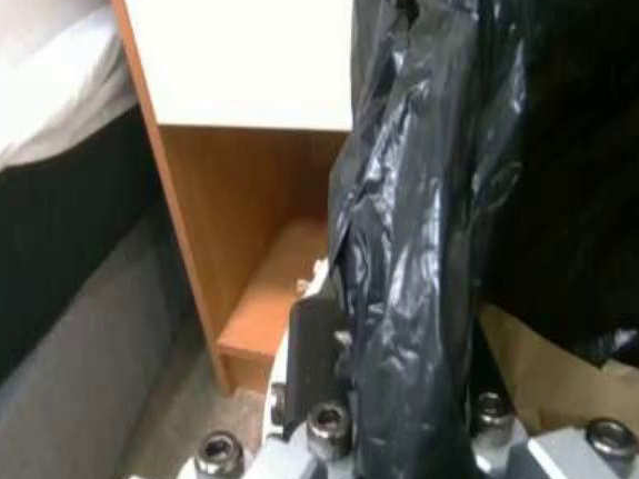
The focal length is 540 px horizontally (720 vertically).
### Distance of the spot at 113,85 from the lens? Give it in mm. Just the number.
473

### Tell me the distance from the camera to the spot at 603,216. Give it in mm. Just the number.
220

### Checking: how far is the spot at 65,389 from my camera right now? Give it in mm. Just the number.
495

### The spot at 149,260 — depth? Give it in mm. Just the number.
609

